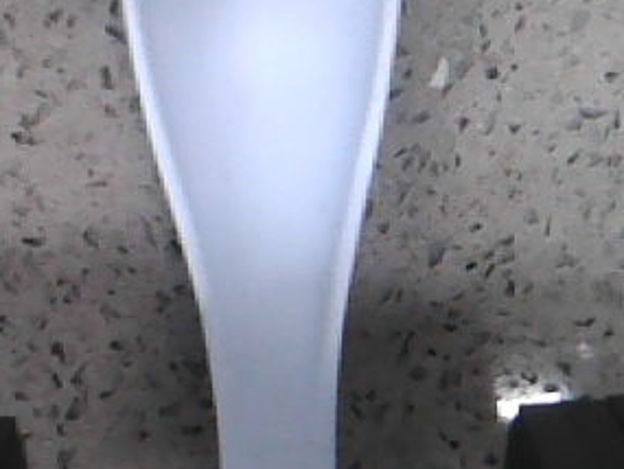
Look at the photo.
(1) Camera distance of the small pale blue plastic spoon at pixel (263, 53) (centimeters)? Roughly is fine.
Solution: It's 14 cm away.
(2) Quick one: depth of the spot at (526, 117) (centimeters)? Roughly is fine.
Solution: The depth is 16 cm.
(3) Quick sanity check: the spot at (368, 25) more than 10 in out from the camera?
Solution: No
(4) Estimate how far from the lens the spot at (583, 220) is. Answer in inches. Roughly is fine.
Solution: Roughly 6 in.
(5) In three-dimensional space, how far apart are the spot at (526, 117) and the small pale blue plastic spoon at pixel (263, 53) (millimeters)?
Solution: Around 43 mm.
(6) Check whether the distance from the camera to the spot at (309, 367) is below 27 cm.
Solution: Yes
